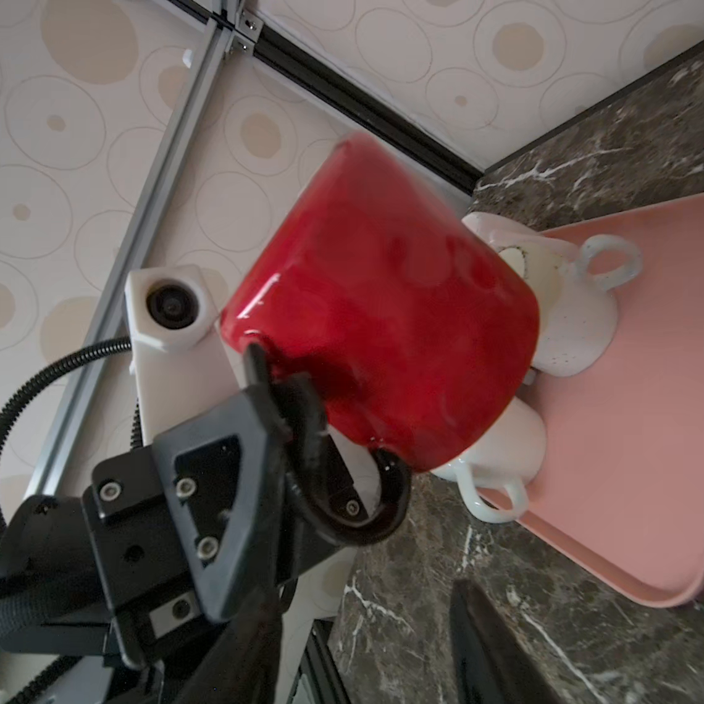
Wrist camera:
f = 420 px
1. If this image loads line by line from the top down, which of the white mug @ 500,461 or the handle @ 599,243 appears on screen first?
the handle
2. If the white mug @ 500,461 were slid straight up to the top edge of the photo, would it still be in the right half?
yes
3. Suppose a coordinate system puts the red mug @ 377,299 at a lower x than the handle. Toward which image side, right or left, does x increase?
right
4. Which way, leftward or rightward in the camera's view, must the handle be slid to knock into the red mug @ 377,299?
leftward
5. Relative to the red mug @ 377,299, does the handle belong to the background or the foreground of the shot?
the background
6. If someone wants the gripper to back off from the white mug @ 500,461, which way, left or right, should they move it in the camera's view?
left
